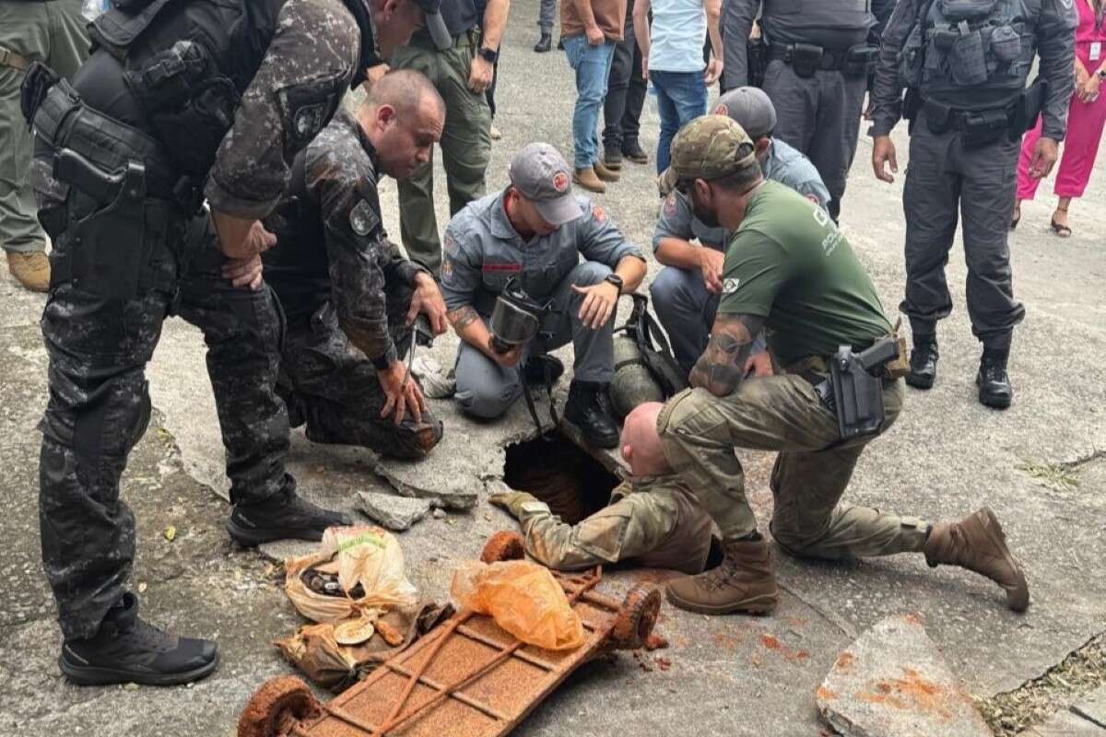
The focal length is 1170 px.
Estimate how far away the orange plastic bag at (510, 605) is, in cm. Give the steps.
Edge pixels: (453, 572), (584, 641)
Physical size ≈ 40.5 cm
Size in the image = √((584 - 453)² + (641 - 572)²) = 148 px
Distance = focal length × physical size / size in the image = 1170 × 40.5 / 148 = 320.2 cm
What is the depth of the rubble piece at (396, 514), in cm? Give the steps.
Edge pixels: (353, 500), (429, 511)
Physical size ≈ 25.4 cm
Size in the image = √((429 - 353)² + (511 - 500)²) = 77 px
Distance = focal length × physical size / size in the image = 1170 × 25.4 / 77 = 385.9 cm
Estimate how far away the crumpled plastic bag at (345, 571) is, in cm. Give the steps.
Edge pixels: (283, 588), (416, 588)
Physical size ≈ 38.3 cm
Size in the image = 416 - 283 = 133 px
Distance = focal length × physical size / size in the image = 1170 × 38.3 / 133 = 336.9 cm
